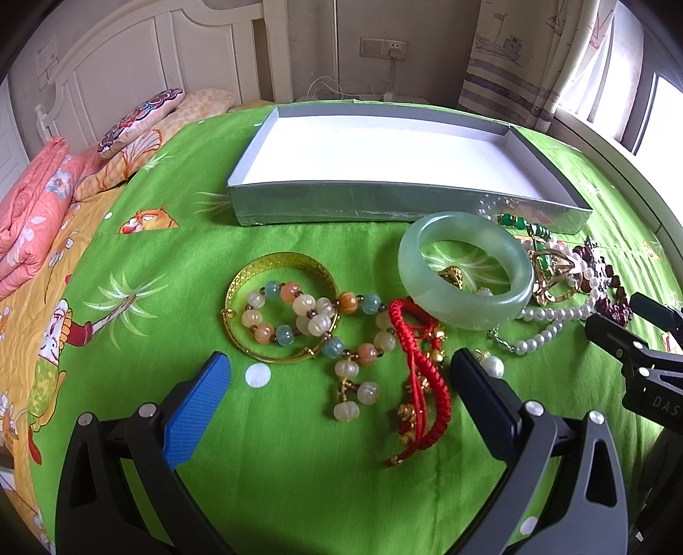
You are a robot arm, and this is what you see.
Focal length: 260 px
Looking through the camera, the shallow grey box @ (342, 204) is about 15.3 centimetres away.
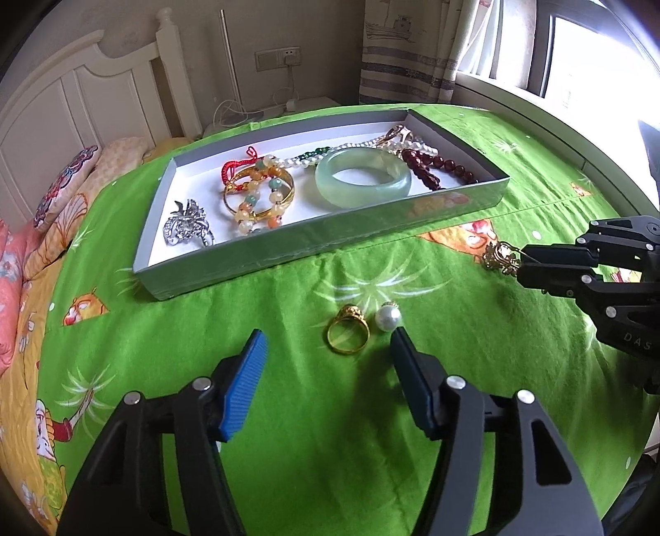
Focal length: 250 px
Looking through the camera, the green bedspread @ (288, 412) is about 10.7 centimetres away.
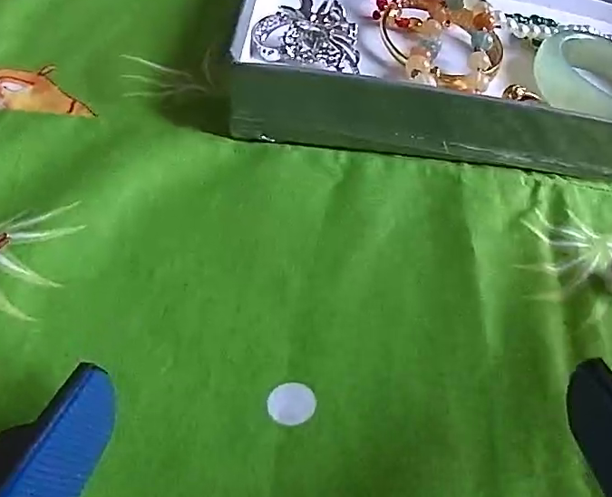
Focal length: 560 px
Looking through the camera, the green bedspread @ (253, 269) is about 16.4 centimetres away.
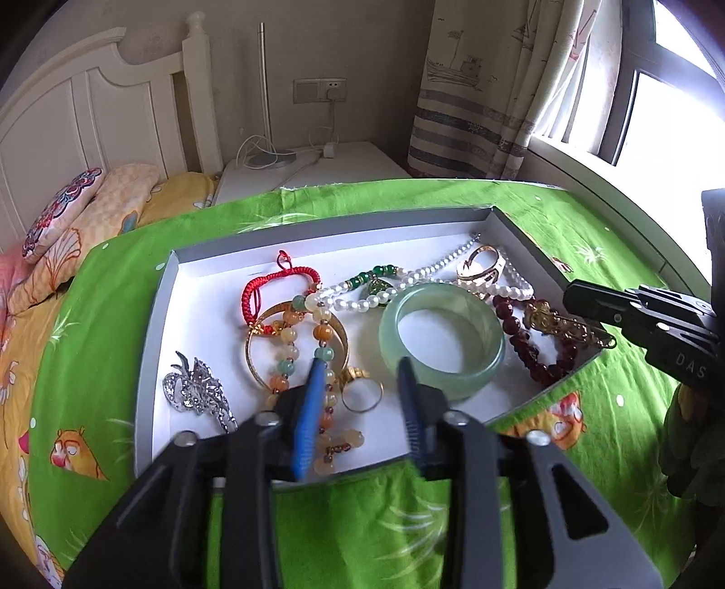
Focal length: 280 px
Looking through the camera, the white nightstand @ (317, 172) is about 68.3 centimetres away.
